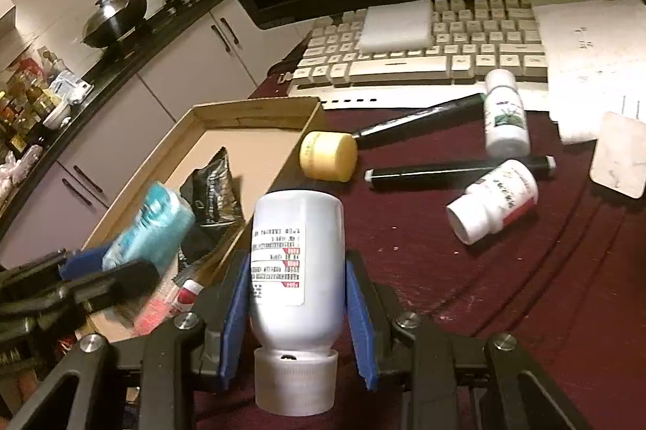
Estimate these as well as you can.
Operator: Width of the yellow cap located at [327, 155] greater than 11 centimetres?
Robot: No
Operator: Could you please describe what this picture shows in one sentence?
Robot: A gripper with blue pads holds an upside-down white bottle over a dark red surface, with a cardboard box, other white bottles, black markers, a yellow cap and a keyboard around it, and kitchen cabinets in the background.
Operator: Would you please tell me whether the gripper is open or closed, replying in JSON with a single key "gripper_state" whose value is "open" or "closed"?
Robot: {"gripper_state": "closed"}
